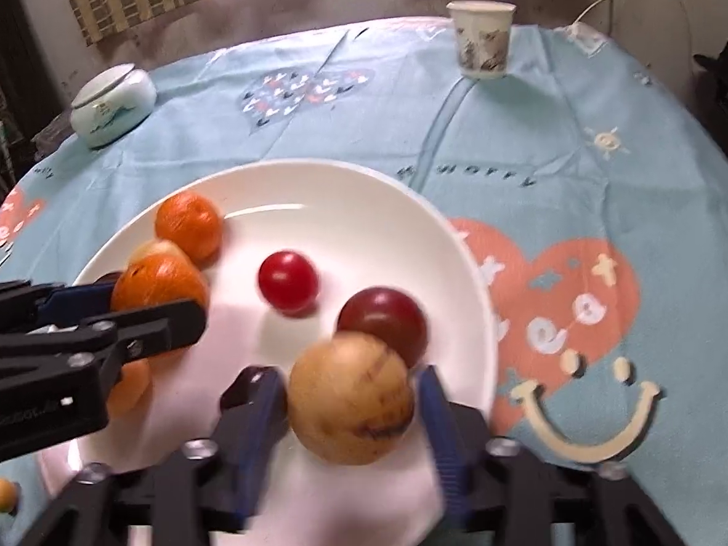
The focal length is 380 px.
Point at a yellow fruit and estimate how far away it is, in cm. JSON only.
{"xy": [351, 402], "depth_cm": 9.1}
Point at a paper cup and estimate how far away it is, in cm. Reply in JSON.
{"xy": [481, 24], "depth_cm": 30.0}
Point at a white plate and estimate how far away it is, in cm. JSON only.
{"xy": [331, 527], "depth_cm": 12.9}
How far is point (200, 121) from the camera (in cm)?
39.4
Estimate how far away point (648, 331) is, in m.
0.155
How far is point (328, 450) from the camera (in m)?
0.095
